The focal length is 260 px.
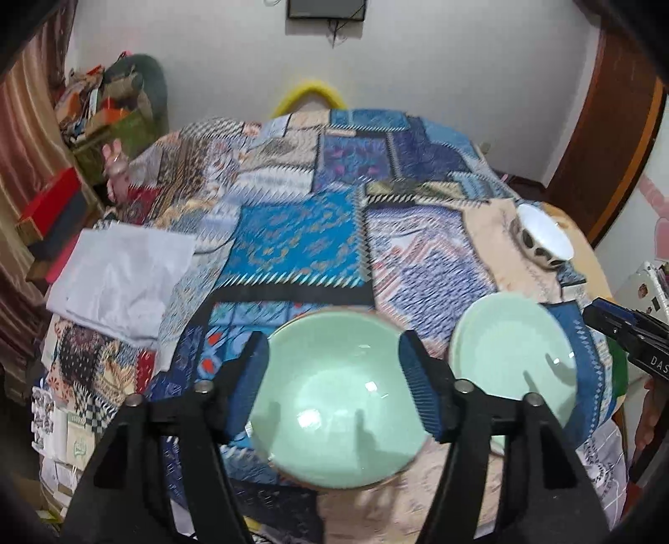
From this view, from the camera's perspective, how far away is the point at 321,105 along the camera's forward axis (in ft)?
4.122

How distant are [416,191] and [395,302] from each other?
11.15 inches

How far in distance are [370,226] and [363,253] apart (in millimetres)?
57

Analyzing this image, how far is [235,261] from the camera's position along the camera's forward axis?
0.351 meters

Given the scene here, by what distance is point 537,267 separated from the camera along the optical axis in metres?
0.333

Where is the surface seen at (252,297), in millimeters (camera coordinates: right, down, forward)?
(-95, 31, 284)

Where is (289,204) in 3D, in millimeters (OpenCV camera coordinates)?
(-94, -137, 509)

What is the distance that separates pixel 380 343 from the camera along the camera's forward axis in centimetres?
21.5

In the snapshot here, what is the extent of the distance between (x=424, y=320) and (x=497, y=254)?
0.190 metres

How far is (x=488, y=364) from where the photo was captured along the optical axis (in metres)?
0.224

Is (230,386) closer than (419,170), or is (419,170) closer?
(230,386)

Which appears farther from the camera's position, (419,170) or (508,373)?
(419,170)

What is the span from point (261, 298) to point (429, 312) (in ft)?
0.626

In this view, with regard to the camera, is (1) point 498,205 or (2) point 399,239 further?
(1) point 498,205

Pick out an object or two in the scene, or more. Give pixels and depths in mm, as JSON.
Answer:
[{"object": "patchwork cloth", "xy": [293, 243], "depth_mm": 335}, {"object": "green plate", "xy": [514, 360], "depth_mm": 227}]

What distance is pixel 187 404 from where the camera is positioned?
6.1 cm

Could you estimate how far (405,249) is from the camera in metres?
0.344

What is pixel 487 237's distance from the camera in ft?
1.203
